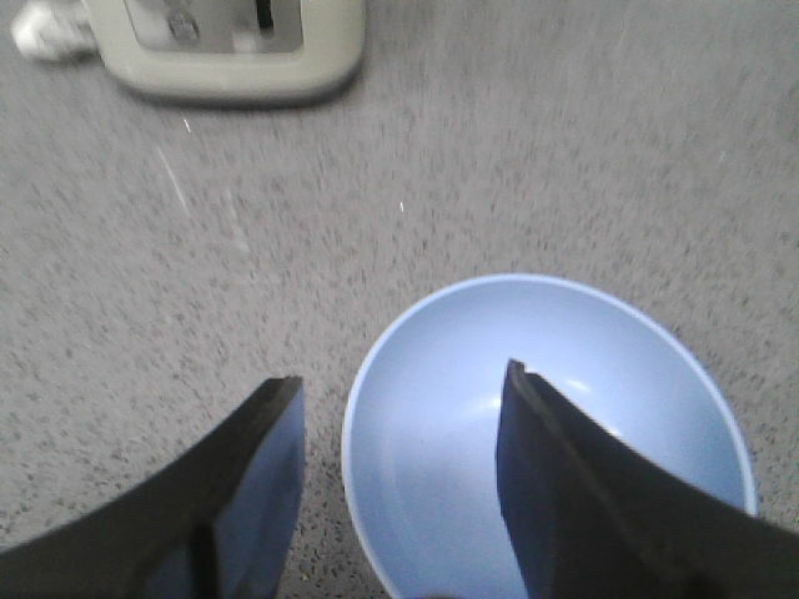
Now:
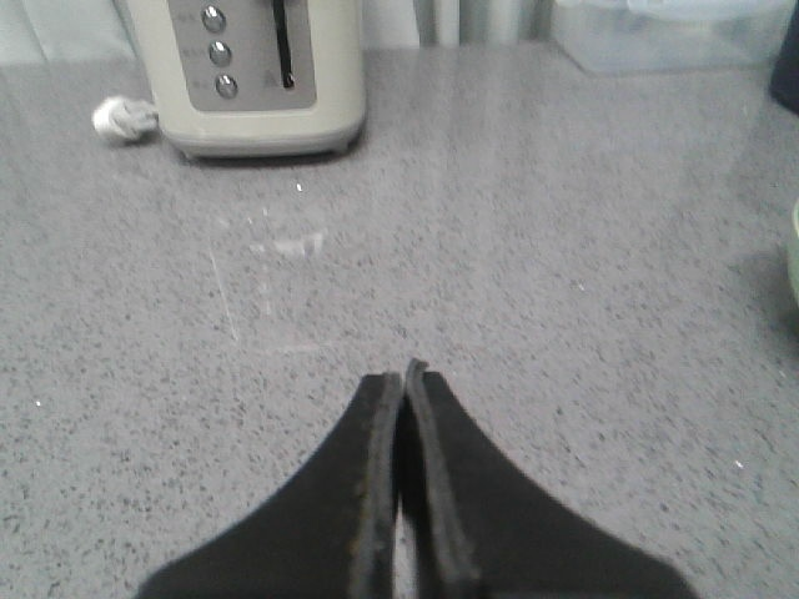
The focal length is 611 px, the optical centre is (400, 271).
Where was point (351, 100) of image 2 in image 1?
[346, 37]
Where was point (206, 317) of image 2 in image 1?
[170, 366]
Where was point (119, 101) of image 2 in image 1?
[47, 12]
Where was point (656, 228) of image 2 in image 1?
[702, 246]
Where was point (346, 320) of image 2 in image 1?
[335, 377]
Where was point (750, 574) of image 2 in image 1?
out of view
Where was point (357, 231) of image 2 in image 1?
[350, 231]
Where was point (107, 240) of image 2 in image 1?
[45, 229]
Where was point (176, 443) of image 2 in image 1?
hidden
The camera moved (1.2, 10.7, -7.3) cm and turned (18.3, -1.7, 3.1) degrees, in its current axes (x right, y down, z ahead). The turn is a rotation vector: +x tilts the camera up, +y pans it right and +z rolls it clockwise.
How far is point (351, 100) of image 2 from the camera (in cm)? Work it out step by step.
Same point in image 1: (346, 37)
Lens distortion: small
Without the rotation = (346, 37) rotated by (-18.3, 1.7, -3.1) degrees = (361, 245)
Parallax in y = 245 - 100 = 145 px
Pixels from centre = 245 - 271 = -26 px
Depth = (focal length × move down - pixels from centre × move ahead) / parallax = (611 × 10.7 - (-26) × (-7.3)) / 145 = (6537.7 - 189.8) / 145 = 6347.9 / 145 = 43.8 cm
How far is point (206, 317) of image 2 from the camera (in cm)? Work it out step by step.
Same point in image 1: (170, 366)
Lens distortion: small
Without the rotation = (170, 366) rotated by (-18.3, 1.7, -3.1) degrees = (178, 596)
Parallax in y = 596 - 317 = 279 px
Pixels from centre = 596 - 271 = 325 px
Depth = (focal length × move down - pixels from centre × move ahead) / parallax = (611 × 10.7 - 325 × (-7.3)) / 279 = (6537.7 - (-2372.5)) / 279 = 8910.2 / 279 = 31.9 cm
